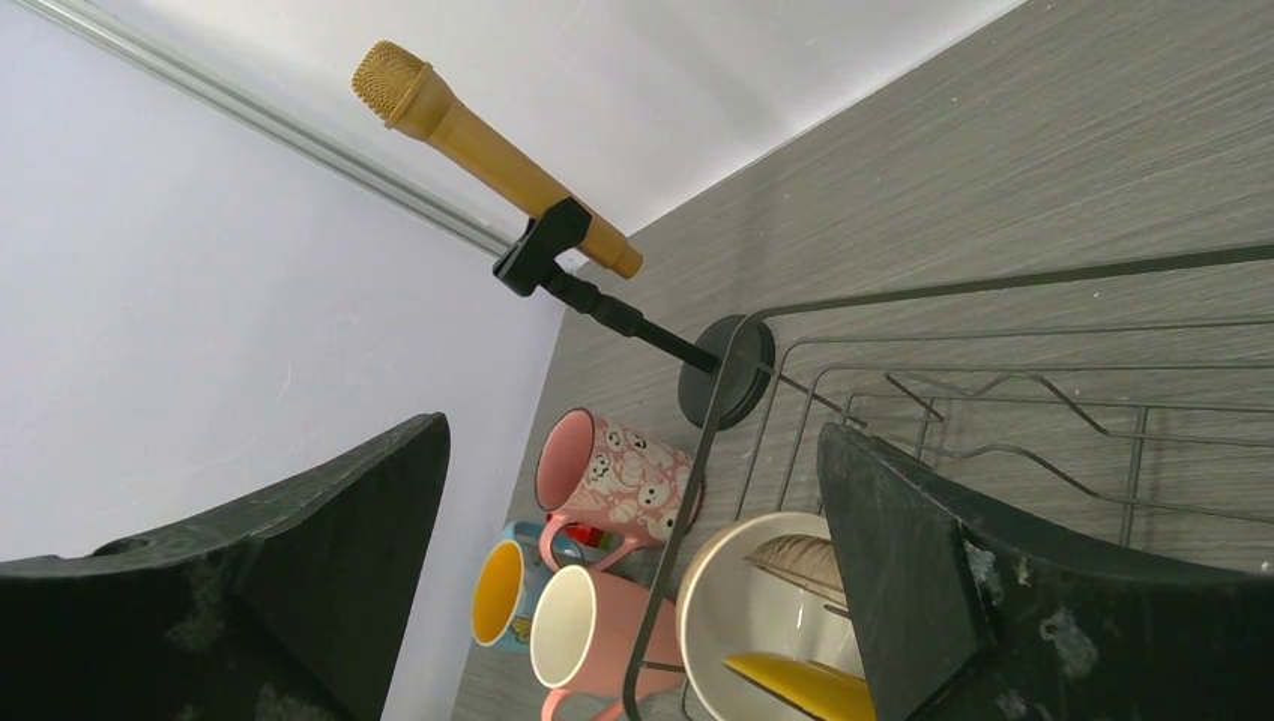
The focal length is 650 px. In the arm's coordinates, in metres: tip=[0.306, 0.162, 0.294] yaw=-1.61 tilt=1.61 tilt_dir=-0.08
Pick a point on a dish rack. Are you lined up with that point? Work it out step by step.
Dish rack: pixel (1103, 412)
Spot straight below the gripper: (1141, 677)
Offset right in the image ≈ 0.040 m, ignoring height (the point only appears left of the landing spot because of the viewpoint)
Offset up in the image ≈ 0.117 m
Image right, in the arm's axes = (cos(yaw), sin(yaw)) = (cos(-1.61), sin(-1.61)) = (-0.039, -0.999)
Image up, in the arm's axes = (-sin(yaw), cos(yaw)) = (0.999, -0.039)
Move = offset right × image right + offset up × image up = 0.040 × (-0.039, -0.999) + 0.117 × (0.999, -0.039) = (0.115, -0.045) m
Goal = tip + move = (0.306, 0.162) + (0.115, -0.045) = (0.421, 0.117) m
Length of the move = √(0.115² + (-0.045)²) = 0.123 m
Lined up (within 0.02 m)? 0.123 ≥ 0.02, so no
